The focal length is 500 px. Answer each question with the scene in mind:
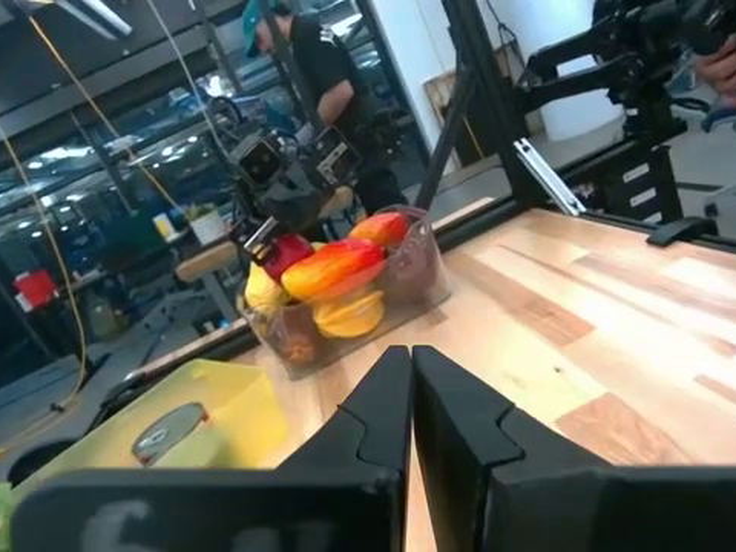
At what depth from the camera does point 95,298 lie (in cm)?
474.9

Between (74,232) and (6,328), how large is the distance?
1.158 m

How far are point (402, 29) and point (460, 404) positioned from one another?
566.4cm

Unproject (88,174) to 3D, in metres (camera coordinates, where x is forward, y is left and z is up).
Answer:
(4.528, 2.565, 0.933)

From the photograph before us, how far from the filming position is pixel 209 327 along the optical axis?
266.6cm

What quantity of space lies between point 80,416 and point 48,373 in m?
1.740

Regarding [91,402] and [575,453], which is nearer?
[575,453]

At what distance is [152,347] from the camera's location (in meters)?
4.346

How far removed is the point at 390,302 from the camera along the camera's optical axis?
603 millimetres

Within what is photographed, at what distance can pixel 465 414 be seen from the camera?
0.072 metres

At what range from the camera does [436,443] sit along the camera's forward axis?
0.081 meters

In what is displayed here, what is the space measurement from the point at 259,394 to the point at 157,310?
4.834 metres

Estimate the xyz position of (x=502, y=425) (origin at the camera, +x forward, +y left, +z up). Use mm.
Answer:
(68, -19, -21)

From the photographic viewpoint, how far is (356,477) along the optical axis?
3.5 cm

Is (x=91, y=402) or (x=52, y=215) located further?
(x=52, y=215)

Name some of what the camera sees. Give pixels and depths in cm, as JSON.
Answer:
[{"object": "container", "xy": [405, 284], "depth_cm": 60.2}]

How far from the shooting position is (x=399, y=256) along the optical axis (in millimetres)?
595

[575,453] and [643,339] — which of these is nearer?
[575,453]
